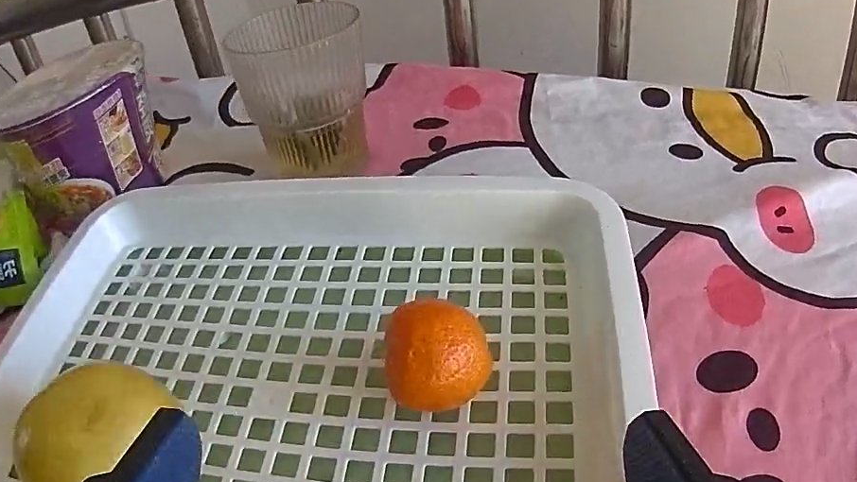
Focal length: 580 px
What width must the gripper clear to close on the orange (centimeters)? Leave out the unit.
4.2

Could you work out the distance between the orange at pixel (437, 355) and the white tray at pixel (610, 231) (centimeters)? Leave out the unit.
11.3

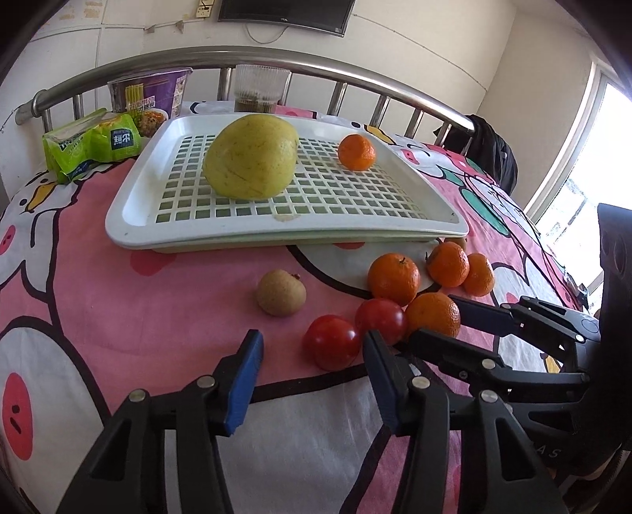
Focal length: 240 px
Could you work out the distance between the white slotted tray at pixel (130, 222) and the small brown fruit at pixel (281, 293) (centimeters)? Leave out the unit.
10.6

